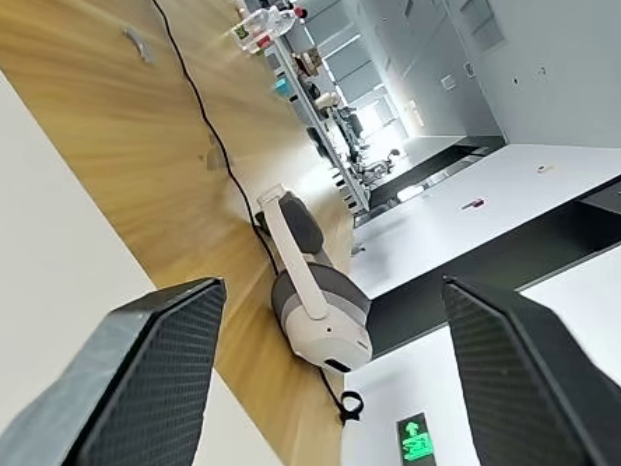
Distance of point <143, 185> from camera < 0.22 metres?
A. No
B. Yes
A.
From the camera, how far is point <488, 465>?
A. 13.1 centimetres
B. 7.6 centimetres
B.
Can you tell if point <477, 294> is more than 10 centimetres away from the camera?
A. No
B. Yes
A.
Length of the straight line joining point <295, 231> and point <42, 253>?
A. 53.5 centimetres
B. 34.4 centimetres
B.
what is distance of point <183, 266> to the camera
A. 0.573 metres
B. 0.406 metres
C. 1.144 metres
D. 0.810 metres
B.
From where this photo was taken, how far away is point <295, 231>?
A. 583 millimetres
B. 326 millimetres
A.
